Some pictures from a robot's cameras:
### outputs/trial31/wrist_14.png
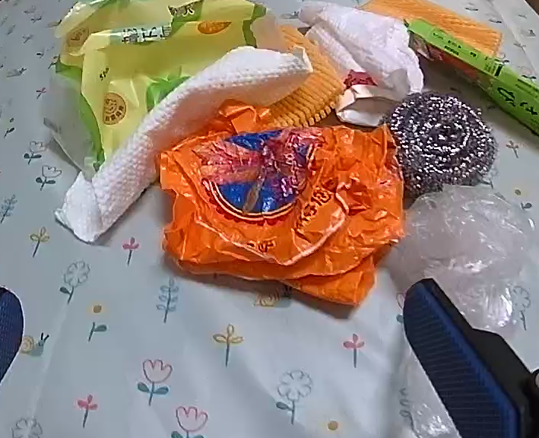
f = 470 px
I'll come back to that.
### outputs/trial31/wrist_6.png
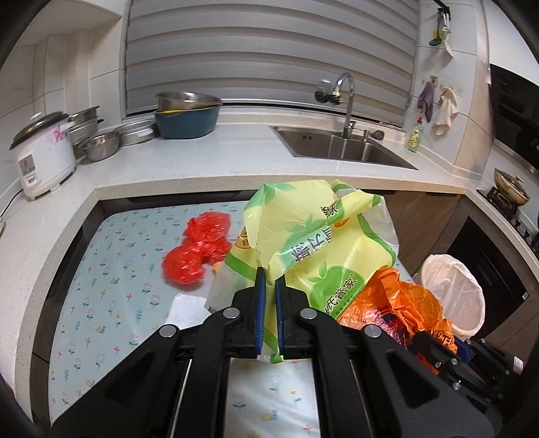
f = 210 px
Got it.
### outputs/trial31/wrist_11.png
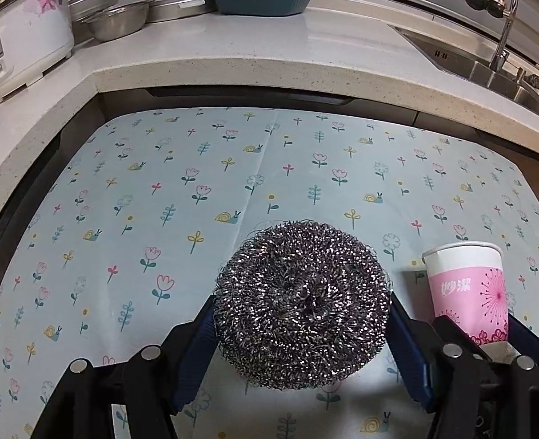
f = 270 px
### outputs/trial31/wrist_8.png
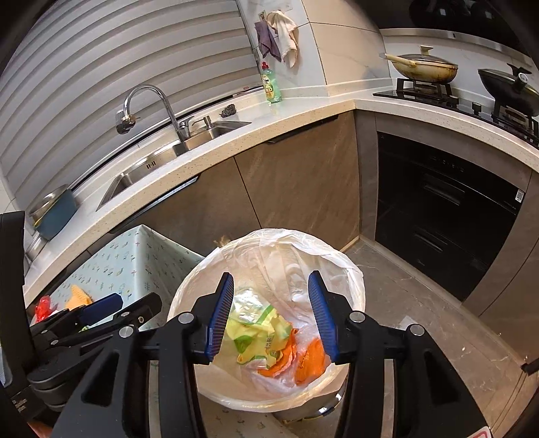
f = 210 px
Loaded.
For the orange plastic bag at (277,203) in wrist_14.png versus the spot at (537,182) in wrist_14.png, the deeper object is the spot at (537,182) in wrist_14.png.
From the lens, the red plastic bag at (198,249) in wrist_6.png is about 32 cm away.
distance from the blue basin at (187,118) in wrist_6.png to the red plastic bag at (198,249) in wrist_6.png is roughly 53 cm
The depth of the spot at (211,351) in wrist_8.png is 7 cm.
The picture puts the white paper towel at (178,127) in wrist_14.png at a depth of 27 cm.
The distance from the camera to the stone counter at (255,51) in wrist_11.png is 32 cm.
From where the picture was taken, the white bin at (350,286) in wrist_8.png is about 22 cm away.
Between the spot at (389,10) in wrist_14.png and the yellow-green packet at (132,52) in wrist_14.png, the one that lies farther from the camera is the spot at (389,10) in wrist_14.png.
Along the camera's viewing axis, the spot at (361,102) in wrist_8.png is 60 cm out.
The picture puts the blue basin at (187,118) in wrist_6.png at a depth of 62 cm.
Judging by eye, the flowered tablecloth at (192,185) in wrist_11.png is 26 cm from the camera.
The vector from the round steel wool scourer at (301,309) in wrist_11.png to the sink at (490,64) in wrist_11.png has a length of 98 cm.
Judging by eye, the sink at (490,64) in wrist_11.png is 56 cm from the camera.
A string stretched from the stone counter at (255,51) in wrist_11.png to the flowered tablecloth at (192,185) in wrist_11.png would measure 21 cm.
